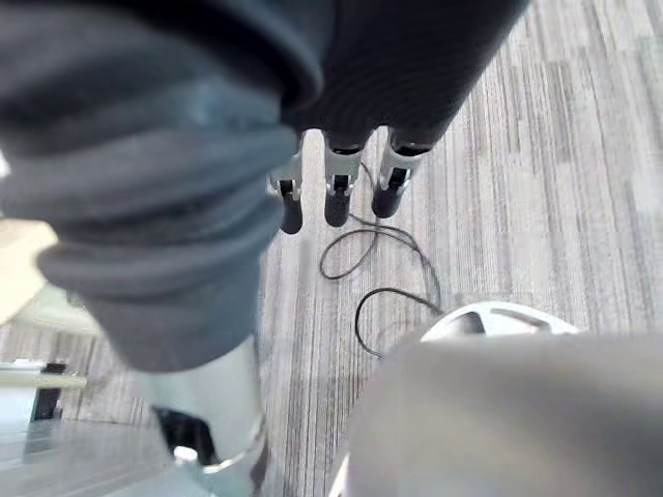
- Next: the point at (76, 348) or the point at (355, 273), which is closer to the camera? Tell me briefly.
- That would be the point at (355, 273).
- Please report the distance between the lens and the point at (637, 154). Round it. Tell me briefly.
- About 54 cm from the camera.
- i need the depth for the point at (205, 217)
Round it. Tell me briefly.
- It's 5 cm away.
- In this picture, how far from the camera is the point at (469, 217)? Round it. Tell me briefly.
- Close to 59 cm.
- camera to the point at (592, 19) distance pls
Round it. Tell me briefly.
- Somewhere near 63 cm.
